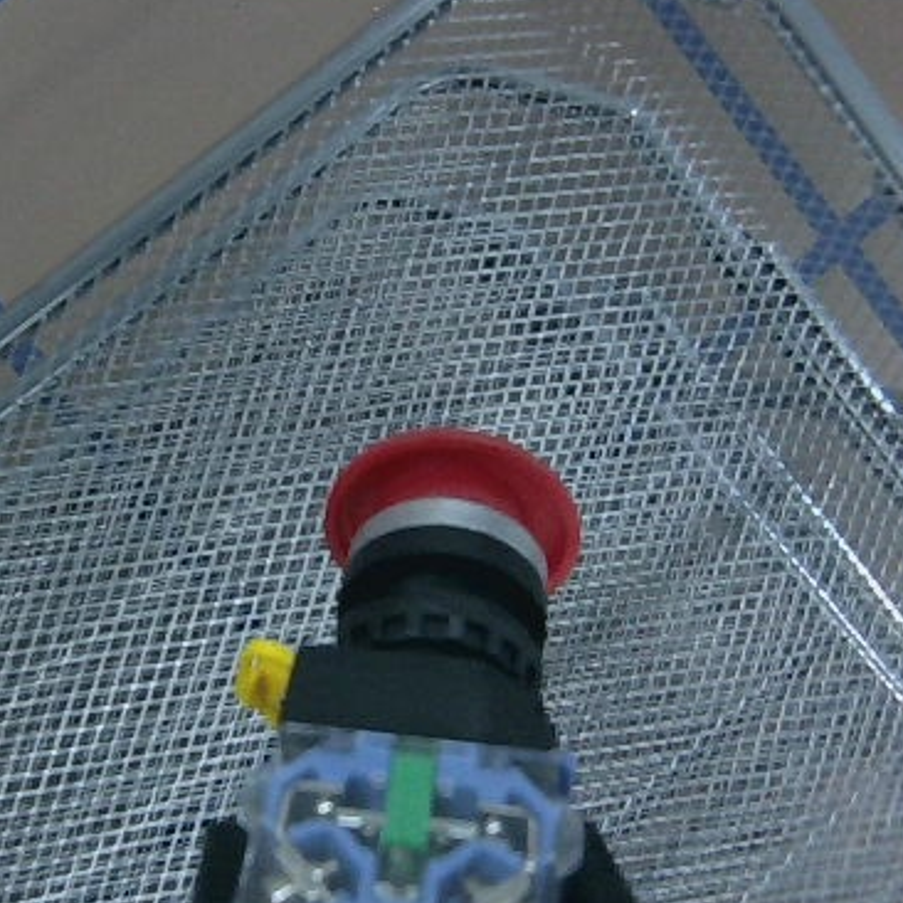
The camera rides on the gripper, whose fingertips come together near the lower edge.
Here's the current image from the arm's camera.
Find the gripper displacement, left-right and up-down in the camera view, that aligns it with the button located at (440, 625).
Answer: 0.006 metres right and 0.037 metres up
